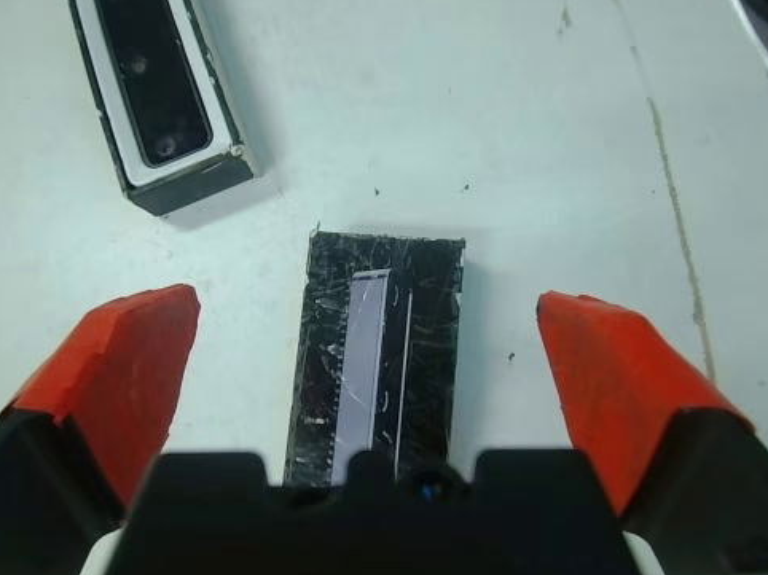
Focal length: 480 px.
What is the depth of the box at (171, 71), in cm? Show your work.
Real size ≈ 5.1 cm
Opposite edges: (94, 98), (215, 57)
Apparent size = √((215 - 94)² + (98 - 57)²) = 128 px
Distance = focal length · real size / apparent size = 480 · 5.1 / 128 = 19.1 cm
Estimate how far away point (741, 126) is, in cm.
17.4
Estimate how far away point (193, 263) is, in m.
0.20
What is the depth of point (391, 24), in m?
0.20
